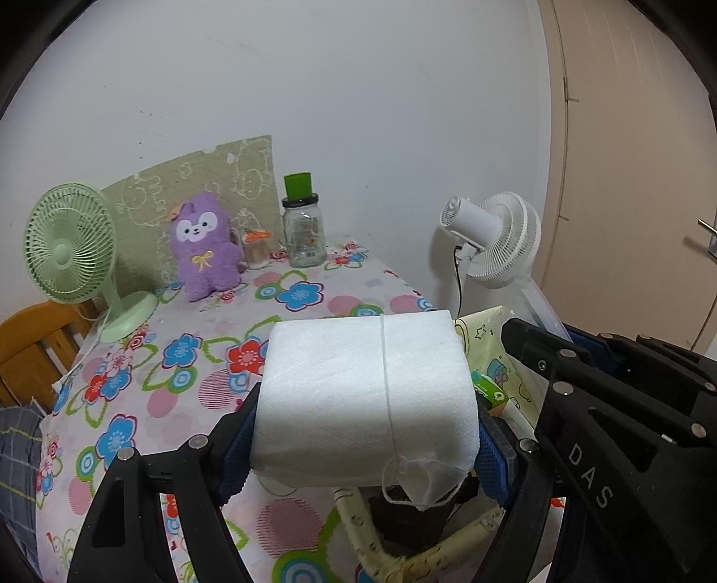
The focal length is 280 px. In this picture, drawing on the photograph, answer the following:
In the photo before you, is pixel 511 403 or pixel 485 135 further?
pixel 485 135

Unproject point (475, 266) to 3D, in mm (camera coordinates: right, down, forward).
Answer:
(318, -133, 719)

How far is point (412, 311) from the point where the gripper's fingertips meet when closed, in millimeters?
295

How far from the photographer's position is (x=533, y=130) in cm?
74.2

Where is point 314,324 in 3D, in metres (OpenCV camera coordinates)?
(-0.020, 0.005, 0.117)

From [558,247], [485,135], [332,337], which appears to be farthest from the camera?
[558,247]

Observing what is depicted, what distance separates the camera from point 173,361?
1.116ft

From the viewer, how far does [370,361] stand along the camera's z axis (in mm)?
99

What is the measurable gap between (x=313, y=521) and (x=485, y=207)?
0.824 meters

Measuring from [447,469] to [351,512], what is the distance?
6.5 cm

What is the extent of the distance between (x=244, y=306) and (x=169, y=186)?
34.7cm

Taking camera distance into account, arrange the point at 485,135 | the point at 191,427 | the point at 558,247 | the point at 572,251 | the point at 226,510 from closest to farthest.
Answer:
1. the point at 226,510
2. the point at 191,427
3. the point at 485,135
4. the point at 572,251
5. the point at 558,247

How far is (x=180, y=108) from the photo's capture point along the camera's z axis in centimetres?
36.7

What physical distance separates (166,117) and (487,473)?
71.5cm

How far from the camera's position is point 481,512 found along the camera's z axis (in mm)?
166

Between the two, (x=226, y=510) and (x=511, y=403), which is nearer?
(x=226, y=510)

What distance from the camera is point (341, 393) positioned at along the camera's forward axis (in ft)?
0.299

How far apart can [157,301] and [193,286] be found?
0.430 ft

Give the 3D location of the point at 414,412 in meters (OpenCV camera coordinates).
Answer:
(0.017, 0.032, 0.085)

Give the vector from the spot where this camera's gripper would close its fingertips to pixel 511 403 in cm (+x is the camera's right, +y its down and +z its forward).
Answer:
(14.7, 5.2, 10.0)

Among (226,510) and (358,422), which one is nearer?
(358,422)

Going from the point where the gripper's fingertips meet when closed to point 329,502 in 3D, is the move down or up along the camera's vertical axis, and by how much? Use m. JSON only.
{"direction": "down", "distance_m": 0.126}

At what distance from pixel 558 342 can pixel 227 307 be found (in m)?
0.478

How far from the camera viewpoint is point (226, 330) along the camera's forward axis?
0.396m

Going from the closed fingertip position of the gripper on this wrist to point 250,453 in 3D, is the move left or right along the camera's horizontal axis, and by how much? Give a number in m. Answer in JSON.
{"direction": "left", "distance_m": 0.038}

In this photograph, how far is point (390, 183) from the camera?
678mm

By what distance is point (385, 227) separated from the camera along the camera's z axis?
2.437ft
